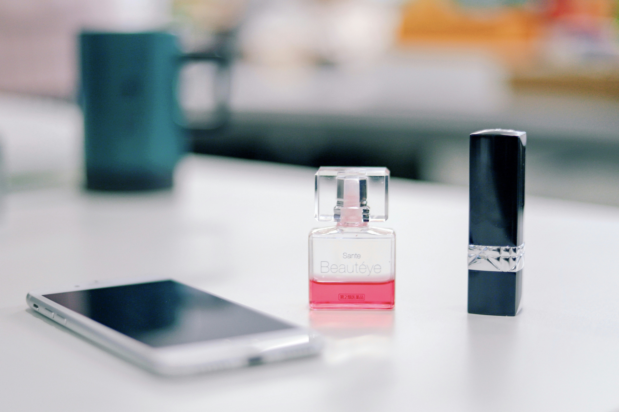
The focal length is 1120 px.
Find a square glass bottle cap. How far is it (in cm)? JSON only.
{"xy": [351, 193], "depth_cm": 46.2}
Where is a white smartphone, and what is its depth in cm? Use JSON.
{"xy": [172, 325], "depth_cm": 41.5}
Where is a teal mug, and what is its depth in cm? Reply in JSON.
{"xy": [135, 107], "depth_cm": 74.3}
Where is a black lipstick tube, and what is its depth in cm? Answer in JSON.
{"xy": [496, 221], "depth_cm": 45.3}
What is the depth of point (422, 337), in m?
0.44
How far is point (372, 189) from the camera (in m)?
0.46
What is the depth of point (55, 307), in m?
0.44
